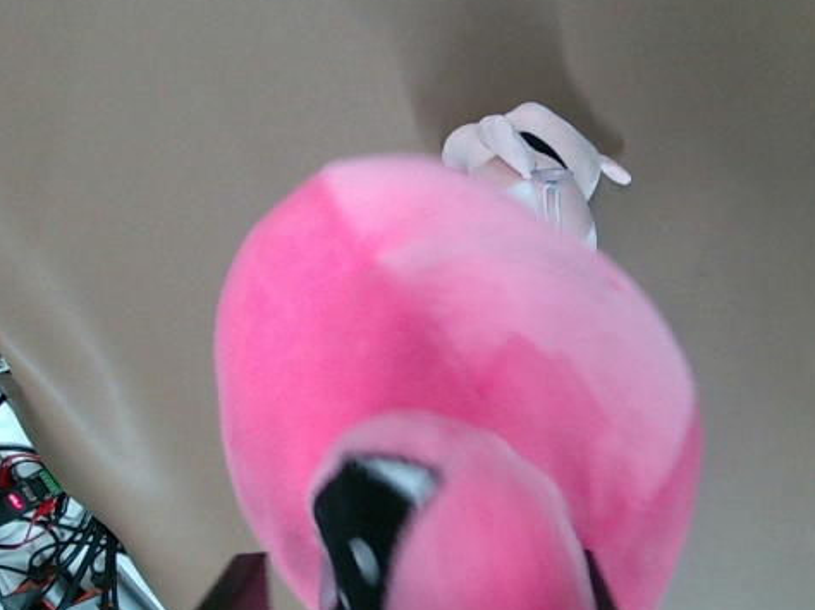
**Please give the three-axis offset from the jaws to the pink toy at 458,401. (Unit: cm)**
1.1 cm to the right, 4.5 cm up and 0.6 cm back, relative to the hand.

